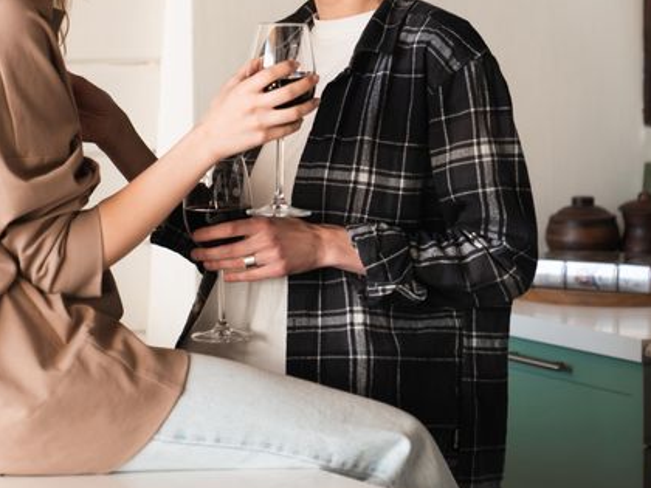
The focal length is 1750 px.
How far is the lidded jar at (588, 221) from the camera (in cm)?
364.5
